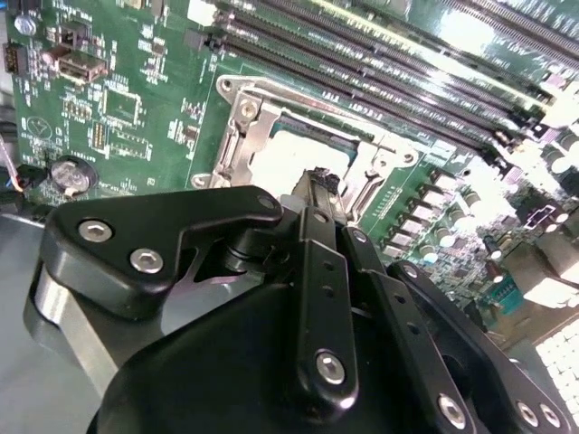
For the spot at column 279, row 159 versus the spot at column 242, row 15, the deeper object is the spot at column 279, row 159.
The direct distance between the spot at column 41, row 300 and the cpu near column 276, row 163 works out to 0.120 m.
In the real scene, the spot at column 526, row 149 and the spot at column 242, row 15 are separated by 0.132 m, point to point.
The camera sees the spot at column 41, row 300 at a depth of 0.076 m.
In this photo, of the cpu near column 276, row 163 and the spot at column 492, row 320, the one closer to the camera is the cpu near column 276, row 163.
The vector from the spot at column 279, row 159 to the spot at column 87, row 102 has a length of 0.097 m.
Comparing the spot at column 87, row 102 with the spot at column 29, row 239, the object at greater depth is the spot at column 29, row 239.
